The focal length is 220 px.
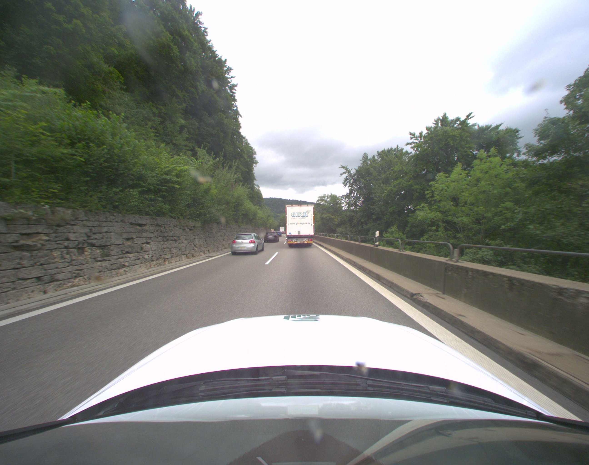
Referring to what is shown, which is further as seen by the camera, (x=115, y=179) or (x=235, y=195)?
(x=235, y=195)

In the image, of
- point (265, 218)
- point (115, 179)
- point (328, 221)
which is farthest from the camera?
point (328, 221)

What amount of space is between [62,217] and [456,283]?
1006cm

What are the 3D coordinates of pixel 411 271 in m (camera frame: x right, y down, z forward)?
(3.18, 1.12, 6.21)

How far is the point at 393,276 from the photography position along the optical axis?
21.4ft

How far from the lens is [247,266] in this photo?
9816 millimetres

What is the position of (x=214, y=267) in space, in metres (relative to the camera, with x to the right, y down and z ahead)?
(-3.76, 1.59, 9.85)

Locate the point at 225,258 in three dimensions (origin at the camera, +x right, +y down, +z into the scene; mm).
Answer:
(-4242, 1594, 12799)

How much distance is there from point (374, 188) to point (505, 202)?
51.2ft

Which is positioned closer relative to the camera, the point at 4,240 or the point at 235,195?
the point at 4,240

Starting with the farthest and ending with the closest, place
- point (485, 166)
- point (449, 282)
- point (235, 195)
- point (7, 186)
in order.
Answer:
point (235, 195), point (485, 166), point (7, 186), point (449, 282)

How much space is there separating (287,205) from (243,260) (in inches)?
332

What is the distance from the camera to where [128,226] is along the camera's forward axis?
8.61m

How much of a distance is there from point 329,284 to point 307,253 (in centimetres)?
879

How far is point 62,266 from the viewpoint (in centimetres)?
591

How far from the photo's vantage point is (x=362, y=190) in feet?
118

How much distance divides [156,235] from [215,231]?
24.5 feet

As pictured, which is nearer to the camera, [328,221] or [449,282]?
[449,282]

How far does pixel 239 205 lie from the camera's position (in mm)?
25383

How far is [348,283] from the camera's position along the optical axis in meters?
6.35

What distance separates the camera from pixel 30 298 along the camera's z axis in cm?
507

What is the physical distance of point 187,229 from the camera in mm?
12952

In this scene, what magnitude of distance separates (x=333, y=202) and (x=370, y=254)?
4591cm
